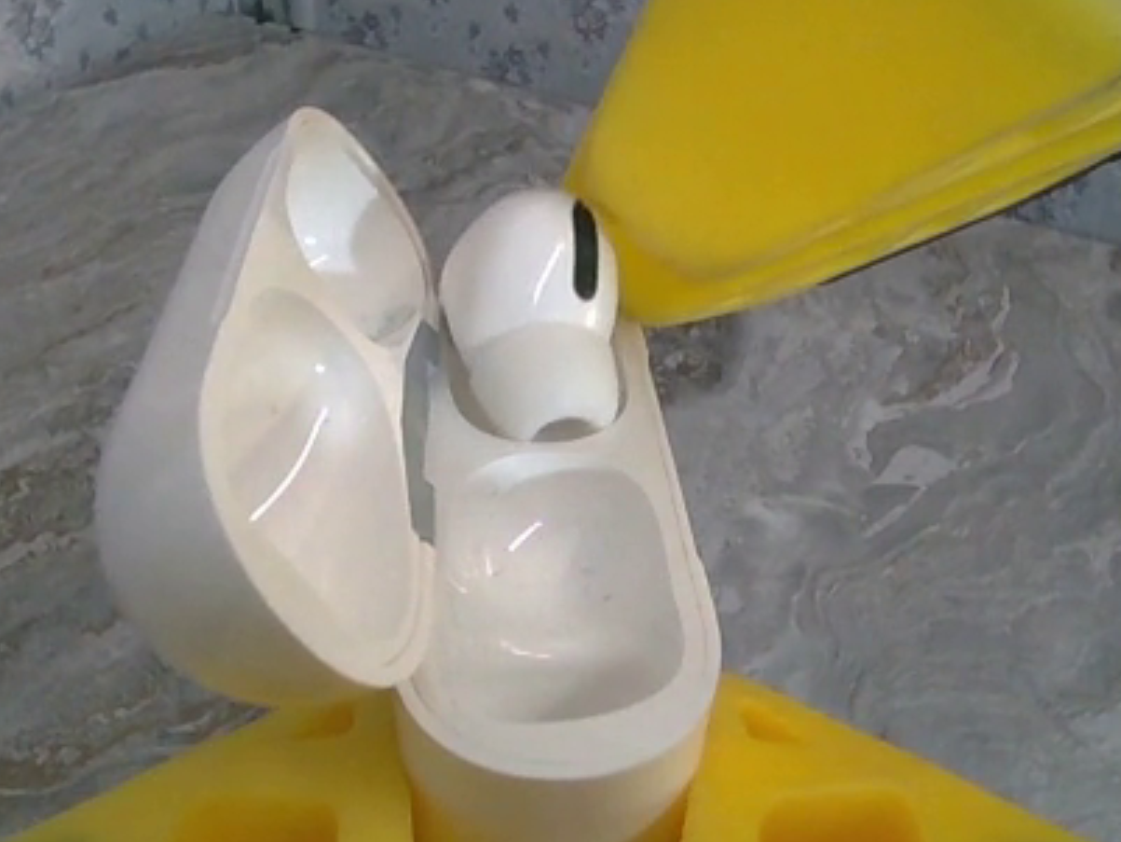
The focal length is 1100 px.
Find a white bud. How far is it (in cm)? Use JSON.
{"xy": [521, 311], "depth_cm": 9.0}
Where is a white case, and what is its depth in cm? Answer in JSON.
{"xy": [543, 614], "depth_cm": 7.6}
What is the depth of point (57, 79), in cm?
66.1
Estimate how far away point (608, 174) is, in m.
0.09
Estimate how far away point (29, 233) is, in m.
0.51
